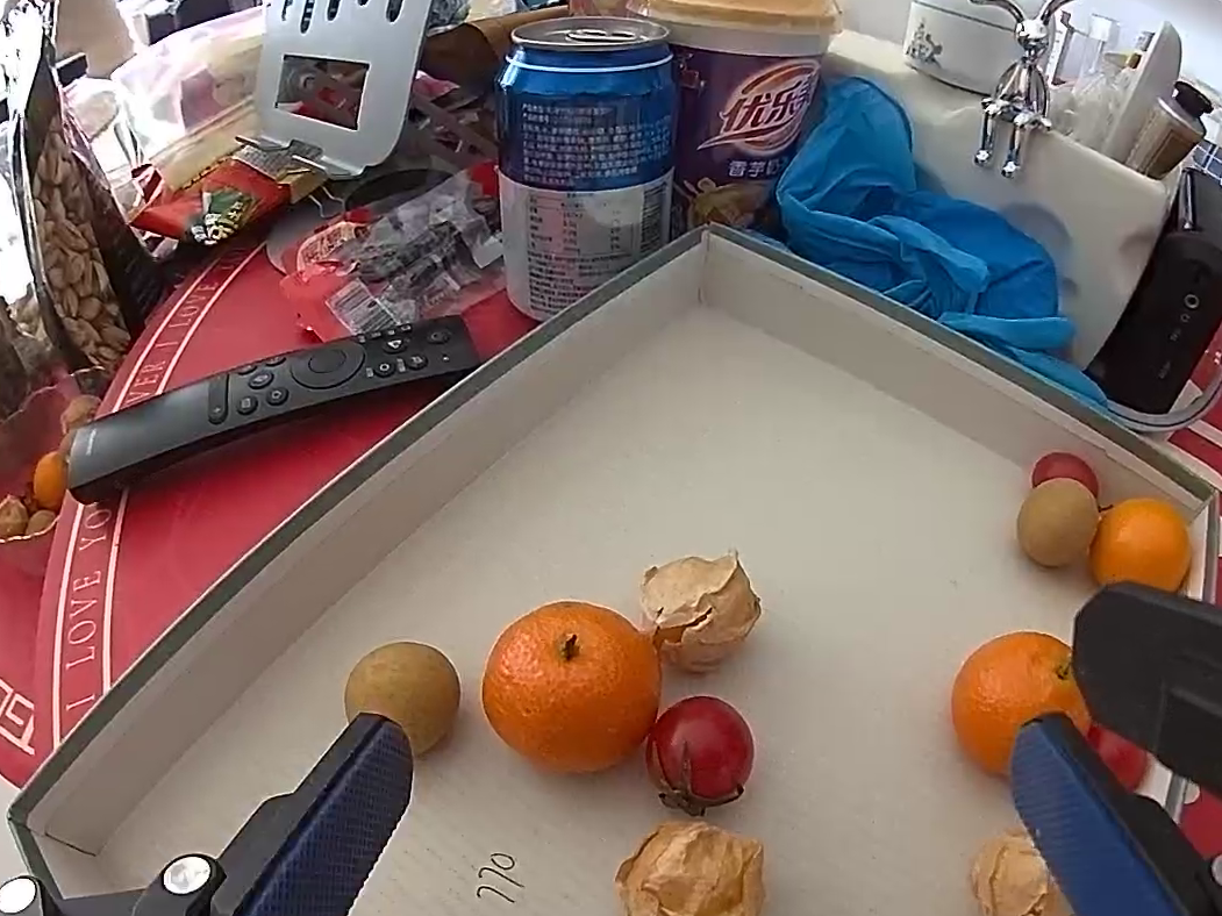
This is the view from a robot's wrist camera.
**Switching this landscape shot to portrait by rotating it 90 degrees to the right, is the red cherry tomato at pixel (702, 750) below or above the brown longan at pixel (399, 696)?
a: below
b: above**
a

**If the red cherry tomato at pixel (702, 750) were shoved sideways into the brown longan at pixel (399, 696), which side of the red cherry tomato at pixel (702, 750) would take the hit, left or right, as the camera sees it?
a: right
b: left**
b

